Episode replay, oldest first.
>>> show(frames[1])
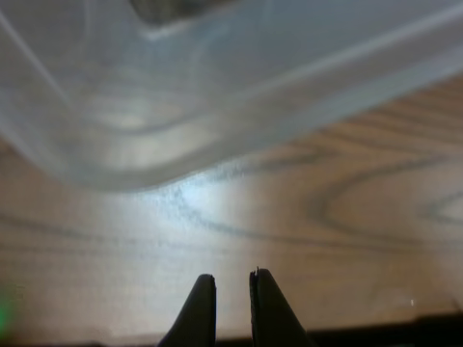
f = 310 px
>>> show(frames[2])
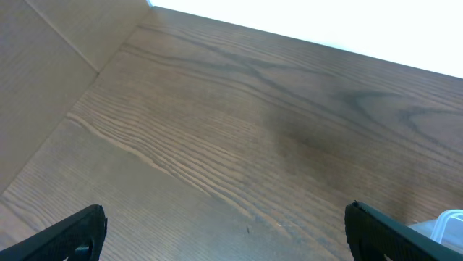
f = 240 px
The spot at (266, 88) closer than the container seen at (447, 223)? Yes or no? No.
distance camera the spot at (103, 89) 51.7 cm.
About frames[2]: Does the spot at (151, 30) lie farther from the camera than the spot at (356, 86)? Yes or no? Yes.
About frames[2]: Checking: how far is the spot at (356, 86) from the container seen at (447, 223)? 25.3 cm.
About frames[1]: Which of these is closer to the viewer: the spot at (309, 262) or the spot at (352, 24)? The spot at (352, 24).
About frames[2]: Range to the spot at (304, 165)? 37.5 cm.
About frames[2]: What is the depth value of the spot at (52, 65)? 44.7 cm.
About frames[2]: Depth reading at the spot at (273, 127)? 41.1 cm.
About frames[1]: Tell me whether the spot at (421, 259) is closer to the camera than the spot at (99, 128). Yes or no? No.
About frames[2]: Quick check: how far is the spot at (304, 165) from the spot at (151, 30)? 47.5 cm.
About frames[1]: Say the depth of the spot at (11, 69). 14.0 cm.
